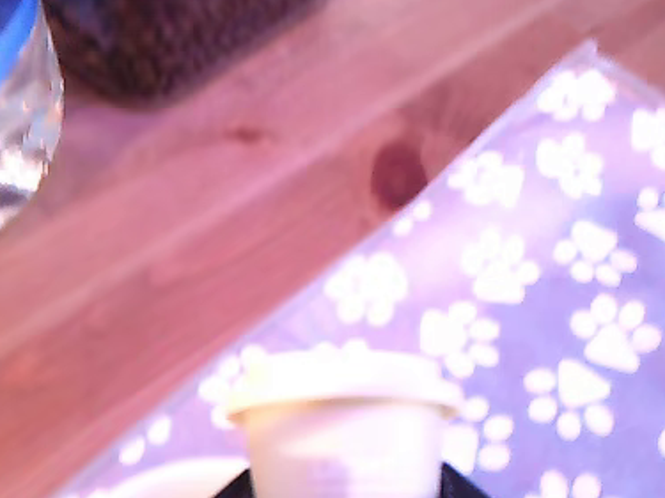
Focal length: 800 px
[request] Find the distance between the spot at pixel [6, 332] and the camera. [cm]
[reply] approximately 26.7 cm
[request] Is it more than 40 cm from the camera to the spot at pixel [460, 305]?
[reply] no
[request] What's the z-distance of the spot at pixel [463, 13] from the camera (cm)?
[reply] approximately 38.6 cm
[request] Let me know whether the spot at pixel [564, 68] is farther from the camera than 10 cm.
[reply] yes
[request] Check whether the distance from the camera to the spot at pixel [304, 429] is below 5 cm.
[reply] no
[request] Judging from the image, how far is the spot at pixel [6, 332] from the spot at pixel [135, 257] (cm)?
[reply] approximately 5.1 cm
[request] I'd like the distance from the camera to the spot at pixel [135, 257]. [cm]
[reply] approximately 28.9 cm
